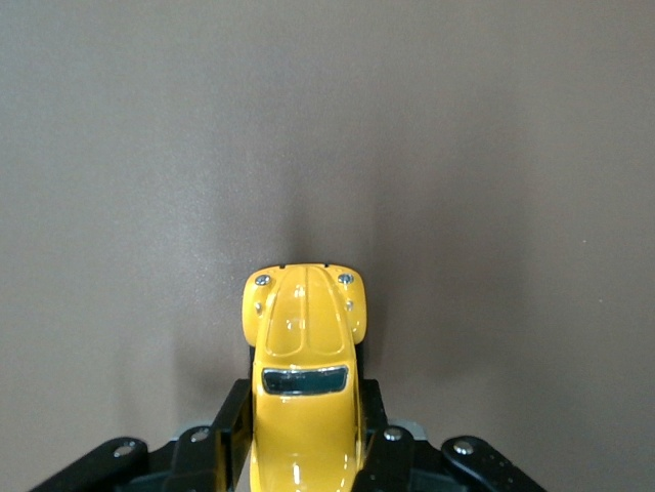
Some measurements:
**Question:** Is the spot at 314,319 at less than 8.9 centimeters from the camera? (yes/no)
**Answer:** No

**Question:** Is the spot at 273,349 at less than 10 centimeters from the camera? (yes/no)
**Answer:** No

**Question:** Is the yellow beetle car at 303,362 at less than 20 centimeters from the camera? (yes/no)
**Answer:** Yes

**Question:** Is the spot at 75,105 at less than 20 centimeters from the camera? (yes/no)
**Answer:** Yes

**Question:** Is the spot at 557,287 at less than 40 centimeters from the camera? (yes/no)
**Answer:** Yes

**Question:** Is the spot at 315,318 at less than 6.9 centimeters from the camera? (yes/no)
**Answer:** No

